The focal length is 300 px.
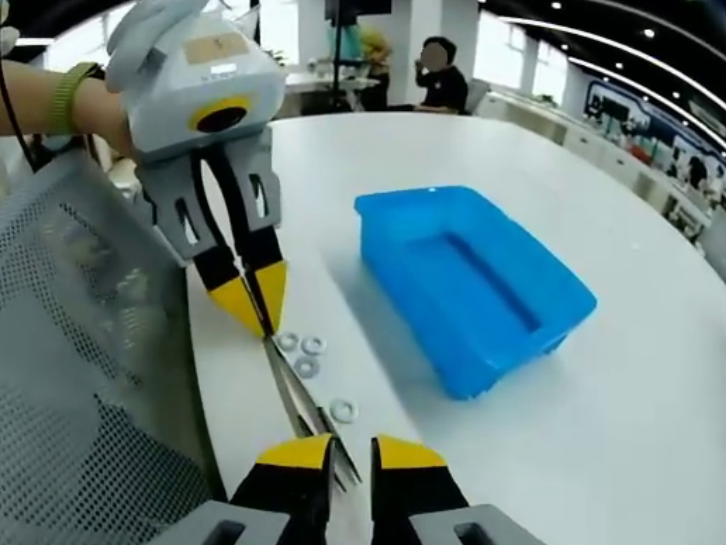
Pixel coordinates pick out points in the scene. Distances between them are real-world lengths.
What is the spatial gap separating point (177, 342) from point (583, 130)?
309.4 centimetres

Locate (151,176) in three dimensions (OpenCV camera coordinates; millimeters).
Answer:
(-111, -53, 123)

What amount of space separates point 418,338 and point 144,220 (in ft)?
0.837

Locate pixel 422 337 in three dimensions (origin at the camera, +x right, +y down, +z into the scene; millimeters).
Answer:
(39, 41, 186)

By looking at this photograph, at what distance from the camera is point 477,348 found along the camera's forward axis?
0.132 m

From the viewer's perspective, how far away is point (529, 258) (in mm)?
213

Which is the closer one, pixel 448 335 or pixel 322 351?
pixel 448 335

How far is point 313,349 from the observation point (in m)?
0.185

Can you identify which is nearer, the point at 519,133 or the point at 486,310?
the point at 486,310

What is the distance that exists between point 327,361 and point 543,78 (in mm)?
6810

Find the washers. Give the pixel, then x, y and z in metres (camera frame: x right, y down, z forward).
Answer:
[304,366], at (-0.036, 0.059, 0.176)

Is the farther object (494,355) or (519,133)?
(519,133)

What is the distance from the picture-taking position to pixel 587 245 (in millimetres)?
325

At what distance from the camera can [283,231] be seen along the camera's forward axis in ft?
0.940

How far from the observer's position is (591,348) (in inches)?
7.72

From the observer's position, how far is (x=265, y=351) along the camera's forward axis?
0.182m

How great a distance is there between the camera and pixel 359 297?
224 millimetres

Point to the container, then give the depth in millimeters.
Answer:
[472,276], 247 millimeters

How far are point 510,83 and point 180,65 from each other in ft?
19.918
